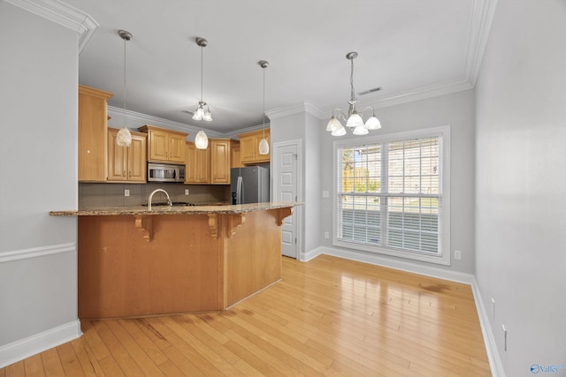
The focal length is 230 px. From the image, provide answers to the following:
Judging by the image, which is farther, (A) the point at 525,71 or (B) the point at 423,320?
(B) the point at 423,320

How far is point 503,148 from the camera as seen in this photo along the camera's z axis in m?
1.50

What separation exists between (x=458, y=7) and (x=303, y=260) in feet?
11.8

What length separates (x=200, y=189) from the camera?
561 cm

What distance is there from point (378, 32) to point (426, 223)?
2.66 metres

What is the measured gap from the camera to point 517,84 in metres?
1.23

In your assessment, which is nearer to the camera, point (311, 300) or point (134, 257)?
point (134, 257)

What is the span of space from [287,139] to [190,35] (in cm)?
230

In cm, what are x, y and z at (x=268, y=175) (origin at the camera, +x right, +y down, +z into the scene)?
(-30, -27, 465)

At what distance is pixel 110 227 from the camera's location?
2.11 meters

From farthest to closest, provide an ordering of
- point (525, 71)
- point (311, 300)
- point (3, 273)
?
point (311, 300), point (3, 273), point (525, 71)

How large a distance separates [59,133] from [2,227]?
31.0 inches

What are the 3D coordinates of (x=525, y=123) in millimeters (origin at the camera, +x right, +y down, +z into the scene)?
(1206, -325, 1126)

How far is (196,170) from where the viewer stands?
5145 millimetres

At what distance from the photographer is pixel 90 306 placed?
6.95 ft

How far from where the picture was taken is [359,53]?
2469 millimetres

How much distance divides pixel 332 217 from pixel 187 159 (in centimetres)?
334

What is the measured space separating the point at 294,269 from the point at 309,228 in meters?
0.84

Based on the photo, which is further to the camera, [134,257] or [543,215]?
[134,257]

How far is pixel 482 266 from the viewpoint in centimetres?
230

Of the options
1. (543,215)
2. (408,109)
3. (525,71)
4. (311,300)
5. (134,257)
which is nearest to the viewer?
(543,215)

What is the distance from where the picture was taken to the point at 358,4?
5.99ft

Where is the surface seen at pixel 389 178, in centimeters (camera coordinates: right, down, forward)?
(173, -16, 368)
